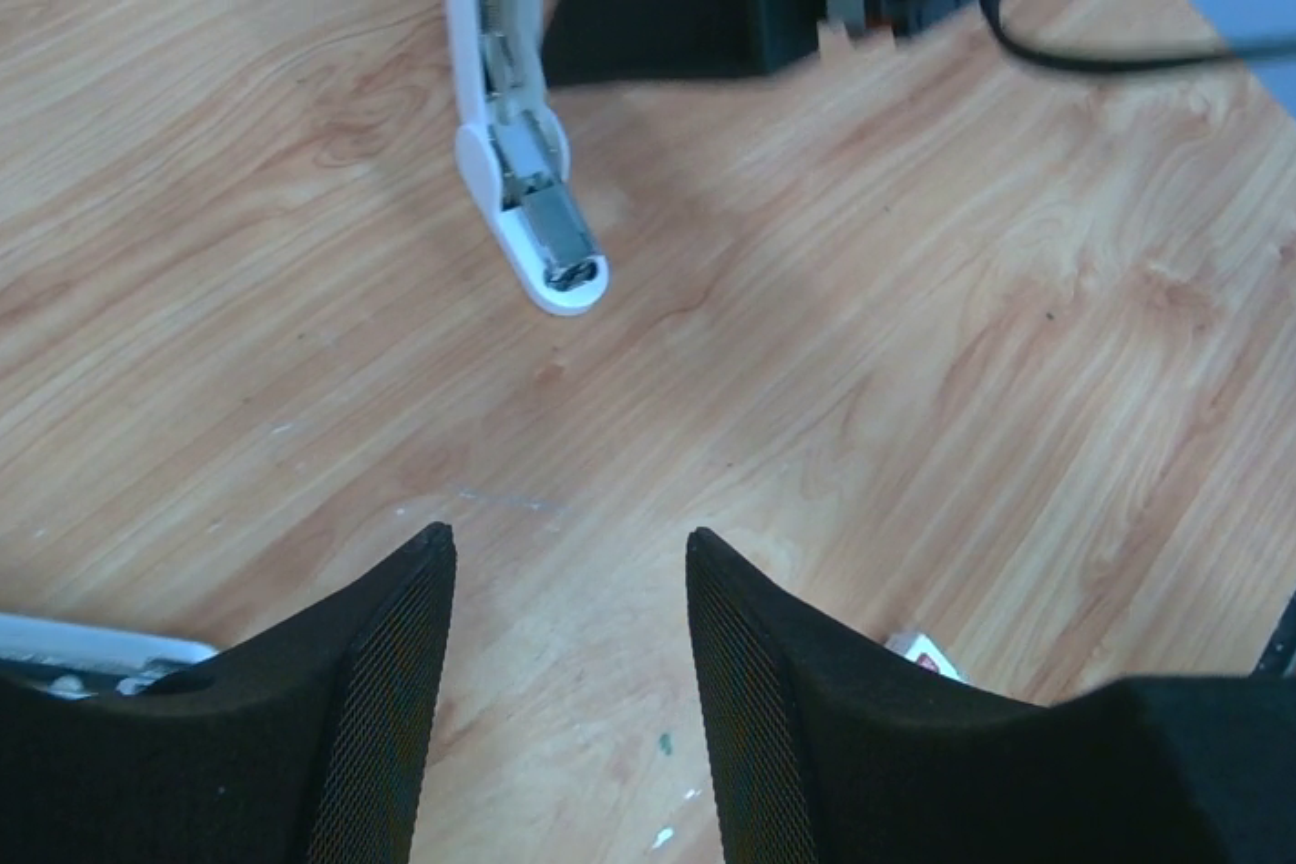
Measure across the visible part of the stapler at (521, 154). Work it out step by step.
True size ≈ 3.5 cm
Edge pixels: (459, 170), (565, 144)
Size in pixels = √((565 - 459)² + (170 - 144)²) = 109 px
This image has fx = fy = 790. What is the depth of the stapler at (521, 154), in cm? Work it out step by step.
Depth = focal length × true size / size in pixels = 790 × 3.5 / 109 = 25.4 cm
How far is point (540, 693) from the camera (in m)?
0.225
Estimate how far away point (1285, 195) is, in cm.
38.6
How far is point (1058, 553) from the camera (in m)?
0.290
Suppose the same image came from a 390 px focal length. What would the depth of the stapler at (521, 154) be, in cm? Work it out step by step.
Depth = focal length × true size / size in pixels = 390 × 3.5 / 109 = 12.5 cm
